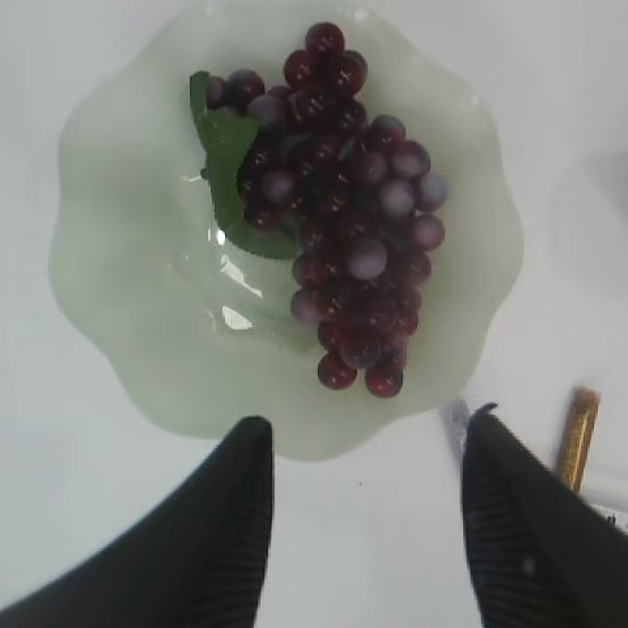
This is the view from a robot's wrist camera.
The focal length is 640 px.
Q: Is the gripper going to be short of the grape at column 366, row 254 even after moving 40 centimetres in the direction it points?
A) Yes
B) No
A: B
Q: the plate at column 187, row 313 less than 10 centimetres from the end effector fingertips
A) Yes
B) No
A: B
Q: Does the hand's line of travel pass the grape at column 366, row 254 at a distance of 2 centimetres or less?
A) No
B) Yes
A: B
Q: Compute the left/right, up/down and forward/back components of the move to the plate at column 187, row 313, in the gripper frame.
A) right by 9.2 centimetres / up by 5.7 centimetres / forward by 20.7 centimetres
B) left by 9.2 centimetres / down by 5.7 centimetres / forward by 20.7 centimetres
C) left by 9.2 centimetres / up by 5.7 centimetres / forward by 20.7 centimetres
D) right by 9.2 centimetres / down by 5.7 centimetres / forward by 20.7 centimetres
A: B
